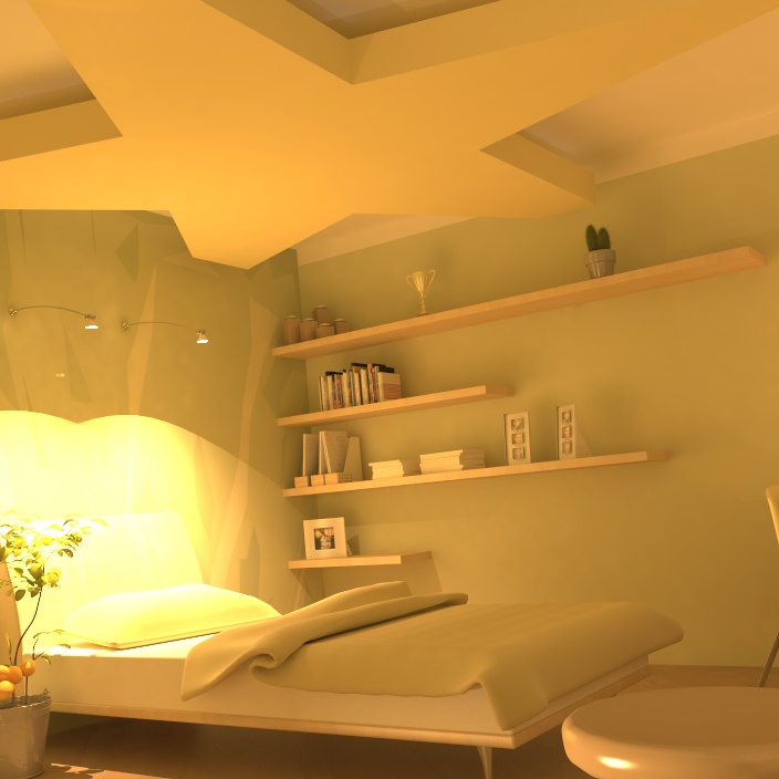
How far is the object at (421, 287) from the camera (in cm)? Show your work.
Endpoints: (421, 271), (422, 315)
Physical size ≈ 23.5 cm
Apparent size = √((422 − 421)² + (315 − 271)²) = 44 px
Focal length ≈ 980 px
Distance from the camera = focal length × physical size / apparent size = 980 × 23.5 / 44 = 523.4 cm
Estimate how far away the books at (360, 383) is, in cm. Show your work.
Endpoints: (357, 363), (361, 404)
Physical size ≈ 22.6 cm
Apparent size = √((361 − 357)² + (404 − 363)²) = 41 px
Distance from the camera = focal length × physical size / apparent size = 980 × 22.6 / 41 = 540.2 cm
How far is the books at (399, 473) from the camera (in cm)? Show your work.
Endpoints: (372, 475), (419, 469)
Physical size ≈ 25.1 cm
Apparent size = √((419 − 372)² + (475 − 469)²) = 47 px
Distance from the camera = focal length × physical size / apparent size = 980 × 25.1 / 47 = 523.4 cm
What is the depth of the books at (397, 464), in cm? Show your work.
Endpoints: (369, 463), (418, 464)
Physical size ≈ 26.5 cm
Apparent size = √((418 − 369)² + (464 − 463)²) = 49 px
Distance from the camera = focal length × physical size / apparent size = 980 × 26.5 / 49 = 530.0 cm
